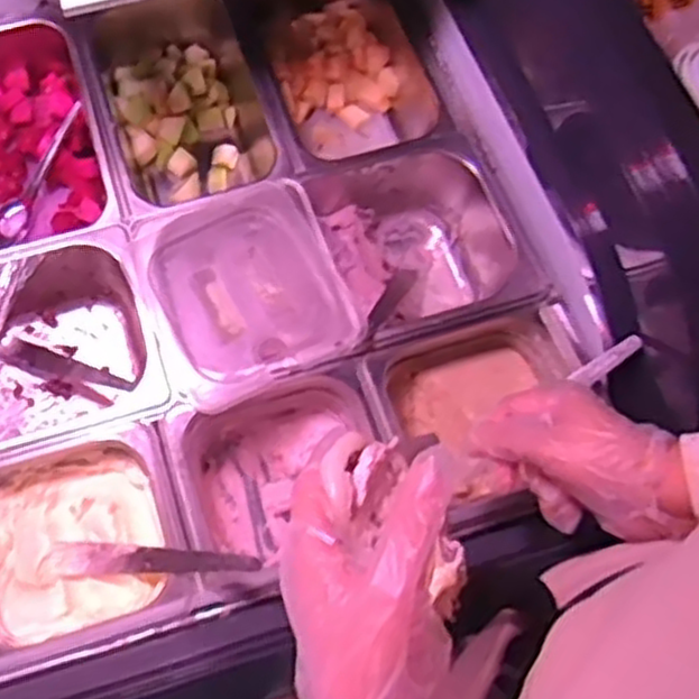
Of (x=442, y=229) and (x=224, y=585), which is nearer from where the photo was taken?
(x=224, y=585)

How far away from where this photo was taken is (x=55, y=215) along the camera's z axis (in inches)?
31.00

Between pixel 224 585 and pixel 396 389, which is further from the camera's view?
pixel 396 389

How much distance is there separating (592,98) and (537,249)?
14.2cm

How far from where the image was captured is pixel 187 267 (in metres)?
0.705

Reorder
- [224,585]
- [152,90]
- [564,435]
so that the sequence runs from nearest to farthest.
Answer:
1. [564,435]
2. [224,585]
3. [152,90]

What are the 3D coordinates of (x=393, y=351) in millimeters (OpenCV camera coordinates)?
(33, -1, 728)

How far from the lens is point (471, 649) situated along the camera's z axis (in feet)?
1.694

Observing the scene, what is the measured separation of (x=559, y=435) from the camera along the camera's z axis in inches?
21.51

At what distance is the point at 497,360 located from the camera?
2.541 ft

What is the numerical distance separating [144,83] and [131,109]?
3.8cm

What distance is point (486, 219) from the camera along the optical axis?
2.744 feet

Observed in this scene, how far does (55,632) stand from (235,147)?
0.496 m

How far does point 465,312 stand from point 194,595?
0.325m

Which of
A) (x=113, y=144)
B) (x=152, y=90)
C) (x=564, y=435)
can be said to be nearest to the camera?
(x=564, y=435)

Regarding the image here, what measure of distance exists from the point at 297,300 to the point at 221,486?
18.7cm

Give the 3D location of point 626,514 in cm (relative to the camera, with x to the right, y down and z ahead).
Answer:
(15.8, 9.4, 52.7)

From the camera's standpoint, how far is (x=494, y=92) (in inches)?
29.79

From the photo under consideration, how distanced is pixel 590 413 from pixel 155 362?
334 mm

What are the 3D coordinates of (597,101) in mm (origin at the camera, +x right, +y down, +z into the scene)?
(193, -201, 679)

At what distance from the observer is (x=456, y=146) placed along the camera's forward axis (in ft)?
2.571

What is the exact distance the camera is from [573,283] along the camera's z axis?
751 mm

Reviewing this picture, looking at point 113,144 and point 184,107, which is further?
point 184,107
